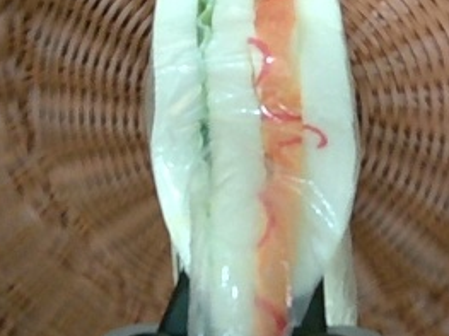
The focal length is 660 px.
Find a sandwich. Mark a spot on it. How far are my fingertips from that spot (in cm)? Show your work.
Where the fingertips would meet: pixel (255, 295), depth ≈ 16.3 cm
Sandwich: pixel (255, 161), depth ≈ 14.3 cm
Forward = object depth - fingertip depth = 14.3 - 16.3 = -2.0 cm
Right of the fingertips ≈ 0.1 cm
Down from the fingertips ≈ -3.6 cm
Total distance = √(forward² + right² + down²) = √((-2.0)² + 0.1² + (-3.6)²) = 4.1 cm
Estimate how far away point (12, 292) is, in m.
0.274
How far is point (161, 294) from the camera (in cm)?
29.9
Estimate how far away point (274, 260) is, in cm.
13.6
